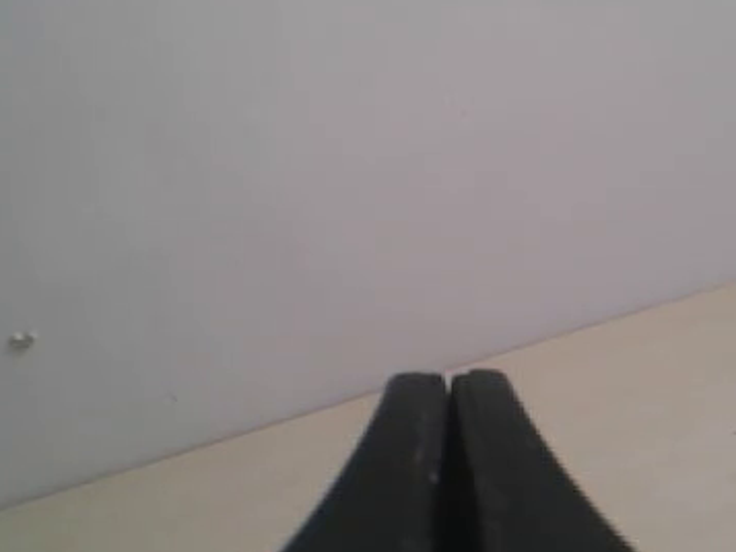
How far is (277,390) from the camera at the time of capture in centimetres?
75.8

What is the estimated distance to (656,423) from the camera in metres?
0.58

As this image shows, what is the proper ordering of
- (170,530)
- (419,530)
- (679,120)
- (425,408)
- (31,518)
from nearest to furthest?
1. (419,530)
2. (425,408)
3. (679,120)
4. (170,530)
5. (31,518)

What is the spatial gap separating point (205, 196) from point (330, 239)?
3.51 inches

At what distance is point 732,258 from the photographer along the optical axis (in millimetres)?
674

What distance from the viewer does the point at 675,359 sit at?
62.9 cm

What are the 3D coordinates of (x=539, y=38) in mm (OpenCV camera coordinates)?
(106, -148, 617)

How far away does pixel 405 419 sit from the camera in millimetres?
104

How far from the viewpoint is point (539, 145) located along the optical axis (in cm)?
65.0

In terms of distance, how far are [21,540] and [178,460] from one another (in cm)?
11.9

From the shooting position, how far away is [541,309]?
706mm

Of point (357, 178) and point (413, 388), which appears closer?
point (413, 388)

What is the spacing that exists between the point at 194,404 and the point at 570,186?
31.9cm

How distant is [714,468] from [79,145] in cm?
44.1

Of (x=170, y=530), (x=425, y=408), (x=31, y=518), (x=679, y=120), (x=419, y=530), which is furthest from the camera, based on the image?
(x=31, y=518)

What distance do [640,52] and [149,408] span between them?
43.5 cm

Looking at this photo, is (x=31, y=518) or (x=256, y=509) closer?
(x=256, y=509)

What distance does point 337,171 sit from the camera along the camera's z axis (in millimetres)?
673

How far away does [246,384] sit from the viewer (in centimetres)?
75.8

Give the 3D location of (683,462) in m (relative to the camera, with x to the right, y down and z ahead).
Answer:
(0.165, 0.097, 0.536)

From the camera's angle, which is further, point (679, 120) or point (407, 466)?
point (679, 120)

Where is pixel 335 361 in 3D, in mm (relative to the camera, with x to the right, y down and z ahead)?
(-23, 61, 742)

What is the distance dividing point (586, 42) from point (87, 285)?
38.2 centimetres
